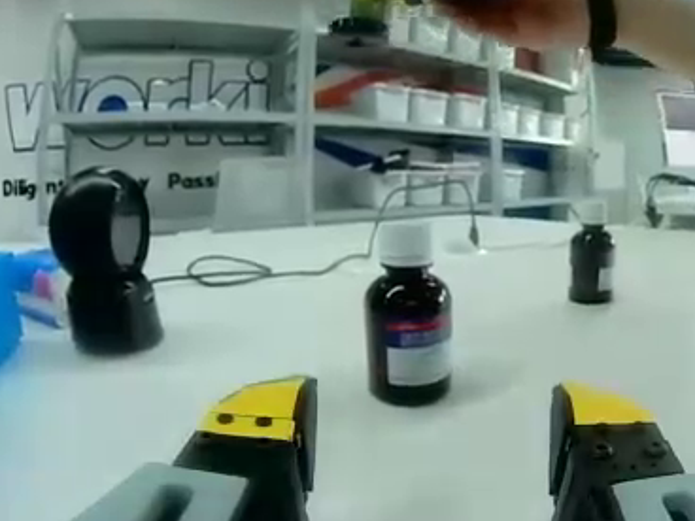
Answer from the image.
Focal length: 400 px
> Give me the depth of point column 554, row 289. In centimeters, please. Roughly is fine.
42 centimeters
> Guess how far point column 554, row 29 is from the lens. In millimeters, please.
230 millimeters
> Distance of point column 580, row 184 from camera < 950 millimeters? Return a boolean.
False
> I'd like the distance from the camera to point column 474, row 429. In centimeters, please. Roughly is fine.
20 centimeters
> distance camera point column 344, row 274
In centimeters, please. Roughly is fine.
58 centimeters
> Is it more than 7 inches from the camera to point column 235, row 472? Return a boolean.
False
